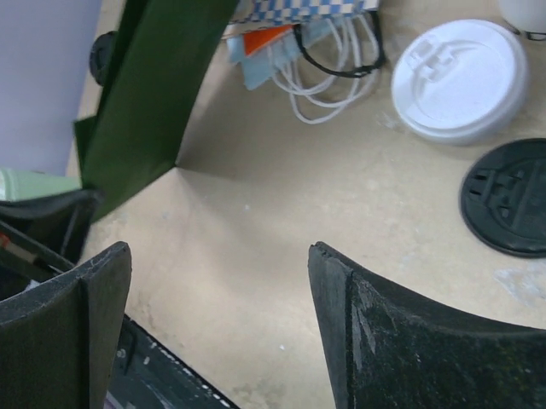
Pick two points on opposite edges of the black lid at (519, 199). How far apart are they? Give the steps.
Actual span ~ 8.5 cm
Edges: (519, 141), (519, 256)
Span in pixels = 256 - 141 = 115 px
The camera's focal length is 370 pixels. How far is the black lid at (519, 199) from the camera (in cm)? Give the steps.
Distance from the camera = focal length * actual span / span in pixels = 370 * 8.5 / 115 = 27.3 cm
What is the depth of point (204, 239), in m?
0.497
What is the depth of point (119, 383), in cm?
58.7
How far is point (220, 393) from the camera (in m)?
0.461
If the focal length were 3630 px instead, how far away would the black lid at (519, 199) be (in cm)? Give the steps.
Distance from the camera = focal length * actual span / span in pixels = 3630 * 8.5 / 115 = 268.3 cm
